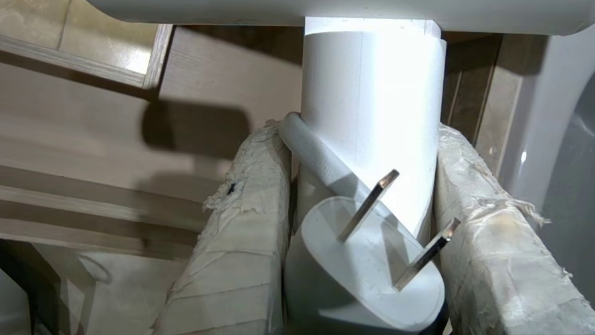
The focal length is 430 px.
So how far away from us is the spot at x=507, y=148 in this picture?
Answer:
53.8 cm
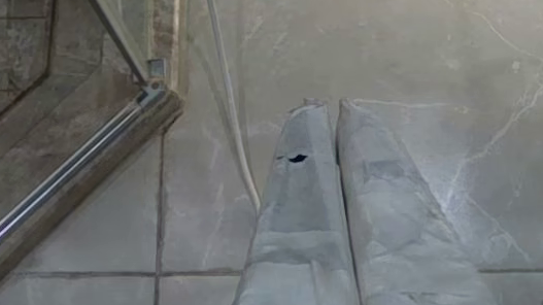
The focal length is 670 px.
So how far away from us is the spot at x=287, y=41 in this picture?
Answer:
69.3 cm
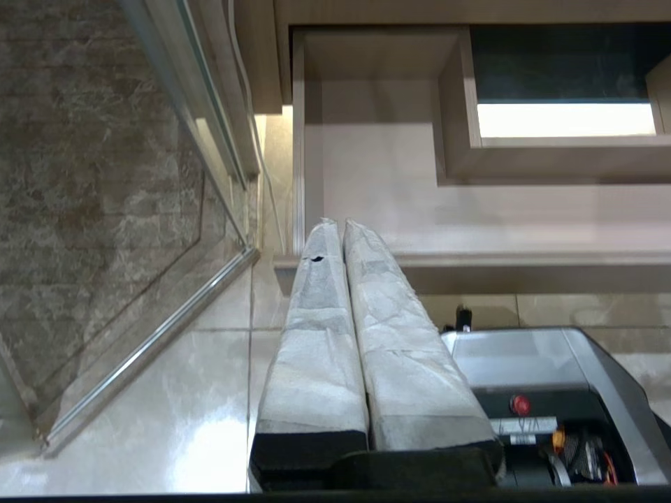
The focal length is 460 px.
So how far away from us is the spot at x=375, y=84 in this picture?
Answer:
83.8 cm
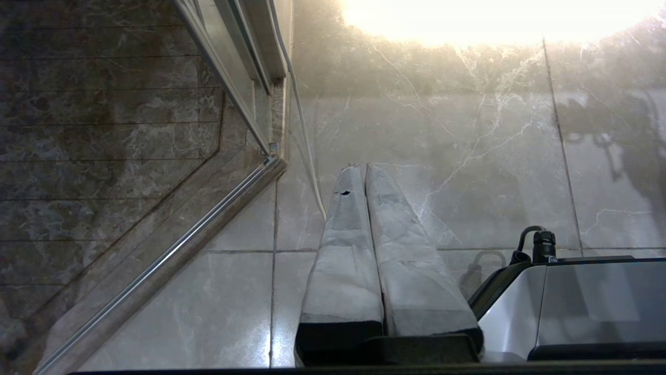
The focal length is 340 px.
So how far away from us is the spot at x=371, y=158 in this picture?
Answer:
59.5 cm
